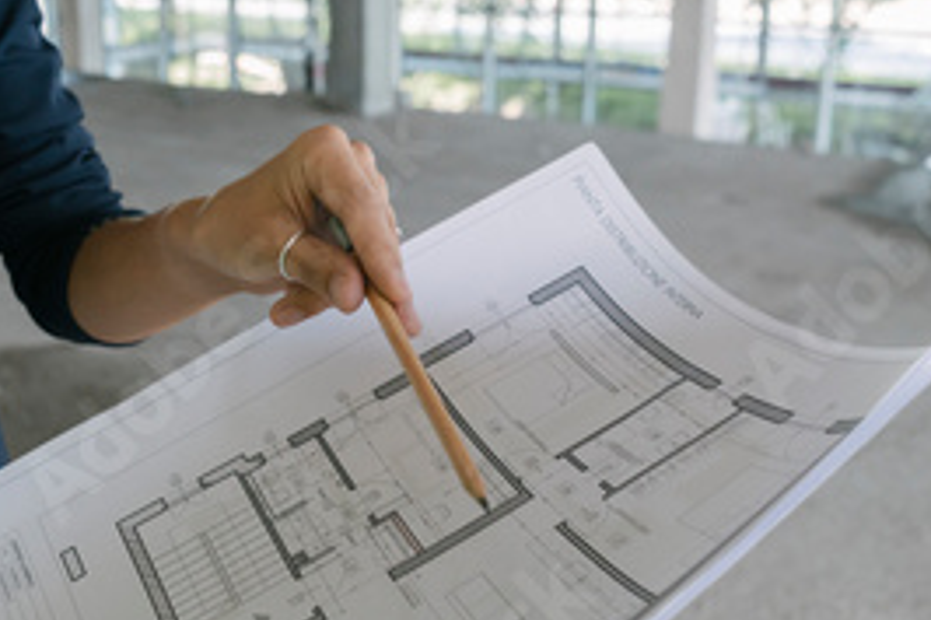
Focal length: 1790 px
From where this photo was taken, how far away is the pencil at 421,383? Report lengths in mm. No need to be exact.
813 mm
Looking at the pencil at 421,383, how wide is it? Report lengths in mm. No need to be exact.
8 mm
